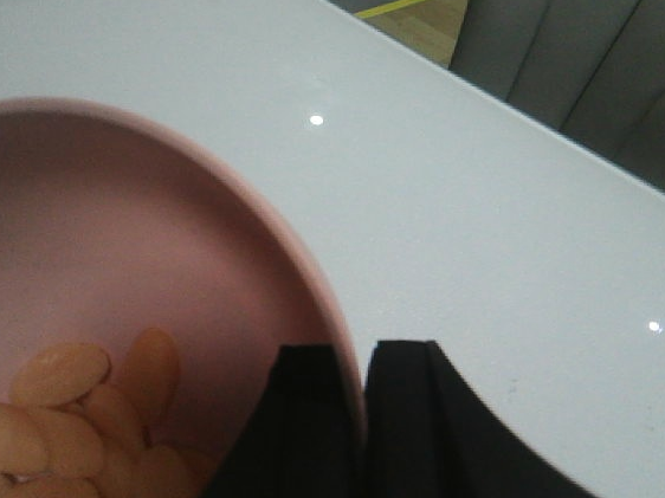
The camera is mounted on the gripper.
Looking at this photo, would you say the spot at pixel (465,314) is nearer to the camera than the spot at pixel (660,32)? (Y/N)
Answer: Y
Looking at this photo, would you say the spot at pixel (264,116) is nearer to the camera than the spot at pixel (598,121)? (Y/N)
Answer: Y
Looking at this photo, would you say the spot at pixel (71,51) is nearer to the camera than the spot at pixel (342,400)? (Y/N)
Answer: N
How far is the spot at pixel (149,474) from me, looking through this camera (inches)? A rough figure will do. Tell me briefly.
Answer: It's 6 inches away.
